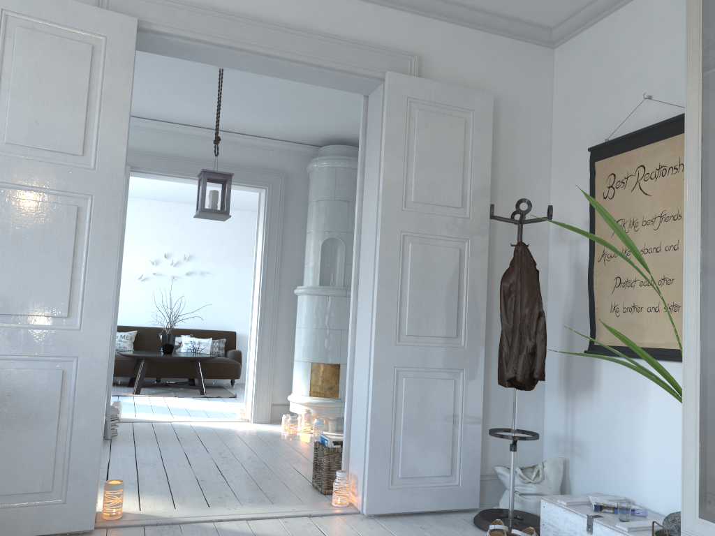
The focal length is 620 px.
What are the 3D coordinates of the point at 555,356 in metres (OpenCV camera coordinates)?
(1.15, 0.45, 3.60)

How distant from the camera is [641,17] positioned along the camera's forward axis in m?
3.18

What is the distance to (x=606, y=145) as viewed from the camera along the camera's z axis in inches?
130

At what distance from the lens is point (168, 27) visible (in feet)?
9.78

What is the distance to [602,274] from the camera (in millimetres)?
3246

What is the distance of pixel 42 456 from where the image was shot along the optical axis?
2.62 meters

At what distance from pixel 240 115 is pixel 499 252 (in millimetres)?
3004

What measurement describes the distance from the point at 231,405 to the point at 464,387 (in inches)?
175

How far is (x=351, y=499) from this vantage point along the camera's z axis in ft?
11.0

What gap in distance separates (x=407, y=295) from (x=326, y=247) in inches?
109

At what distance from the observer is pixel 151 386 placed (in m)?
8.04

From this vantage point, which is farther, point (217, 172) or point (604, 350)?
point (217, 172)

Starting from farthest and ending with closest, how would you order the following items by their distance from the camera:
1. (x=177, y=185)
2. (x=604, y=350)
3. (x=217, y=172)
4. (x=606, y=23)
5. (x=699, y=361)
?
(x=177, y=185)
(x=217, y=172)
(x=606, y=23)
(x=604, y=350)
(x=699, y=361)

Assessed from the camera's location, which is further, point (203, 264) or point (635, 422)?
point (203, 264)

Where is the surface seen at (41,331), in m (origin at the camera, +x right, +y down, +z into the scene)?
(-1.35, 0.22, 2.64)

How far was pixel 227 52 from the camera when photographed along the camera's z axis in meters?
3.13

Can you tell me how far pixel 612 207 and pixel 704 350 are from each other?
72.9 inches

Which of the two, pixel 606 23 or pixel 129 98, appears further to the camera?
pixel 606 23

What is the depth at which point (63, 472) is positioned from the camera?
266 centimetres

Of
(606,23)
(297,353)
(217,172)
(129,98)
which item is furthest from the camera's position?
(297,353)

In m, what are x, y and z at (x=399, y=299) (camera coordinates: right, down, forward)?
(0.22, 0.10, 3.27)

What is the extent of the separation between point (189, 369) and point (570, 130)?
261 inches

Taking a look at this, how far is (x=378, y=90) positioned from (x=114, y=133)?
1443mm
